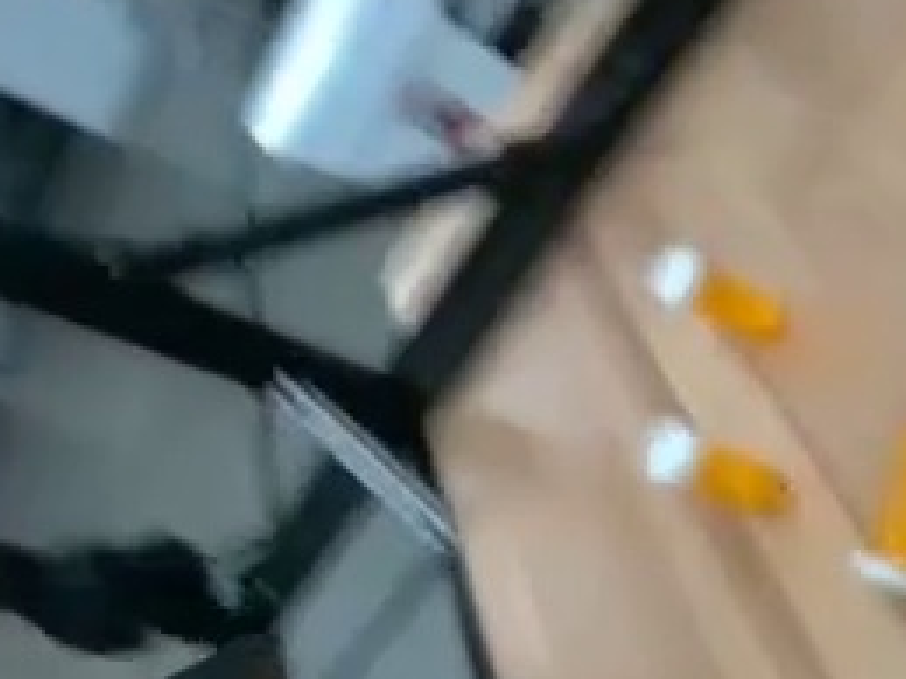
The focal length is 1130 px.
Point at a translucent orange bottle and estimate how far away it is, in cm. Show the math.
Pixel: (690, 285)
Edges: (651, 265), (786, 325)
Size in pixels = sqrt((786 - 651)^2 + (325 - 265)^2) = 148 px
Actual size ≈ 7.0 cm
Depth = focal length * actual size / size in pixels = 1130 * 7.0 / 148 = 53.4 cm
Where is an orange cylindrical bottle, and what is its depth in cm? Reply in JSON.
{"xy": [739, 481], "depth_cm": 48.1}
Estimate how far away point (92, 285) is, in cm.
66.0
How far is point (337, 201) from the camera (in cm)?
67.3
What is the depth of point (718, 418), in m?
0.542
